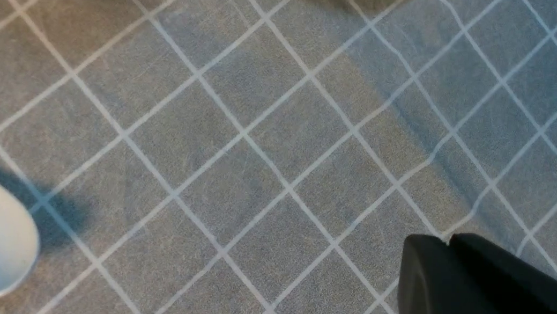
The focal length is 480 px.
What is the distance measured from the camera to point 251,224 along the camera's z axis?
0.260m

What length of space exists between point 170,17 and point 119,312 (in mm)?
154

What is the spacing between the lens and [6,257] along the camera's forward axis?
0.722ft

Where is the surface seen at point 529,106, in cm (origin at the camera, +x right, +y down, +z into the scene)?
(15.7, -3.2, 31.3)

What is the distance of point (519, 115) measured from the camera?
310 millimetres

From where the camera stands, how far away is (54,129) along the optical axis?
238mm

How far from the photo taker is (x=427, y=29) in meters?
0.299

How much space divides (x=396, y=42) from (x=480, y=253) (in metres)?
0.208

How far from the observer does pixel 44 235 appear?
233mm

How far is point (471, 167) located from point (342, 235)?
0.092 meters

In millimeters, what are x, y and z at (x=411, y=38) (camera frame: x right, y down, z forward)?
(80, -71, 295)

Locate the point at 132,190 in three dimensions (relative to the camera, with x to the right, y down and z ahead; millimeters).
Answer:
(-75, 17, 245)

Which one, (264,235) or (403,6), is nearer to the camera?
(264,235)

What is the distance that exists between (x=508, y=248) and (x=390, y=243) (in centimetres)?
7.6

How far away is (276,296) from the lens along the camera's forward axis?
26.0cm

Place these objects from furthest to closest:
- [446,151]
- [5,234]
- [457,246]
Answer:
[446,151] → [5,234] → [457,246]

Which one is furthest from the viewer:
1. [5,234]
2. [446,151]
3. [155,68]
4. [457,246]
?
[446,151]

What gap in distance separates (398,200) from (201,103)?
125mm

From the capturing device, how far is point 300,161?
270mm

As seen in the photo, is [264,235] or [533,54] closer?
[264,235]

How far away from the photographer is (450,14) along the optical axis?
0.304m

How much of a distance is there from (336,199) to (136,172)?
0.110 meters

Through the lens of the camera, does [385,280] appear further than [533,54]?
No
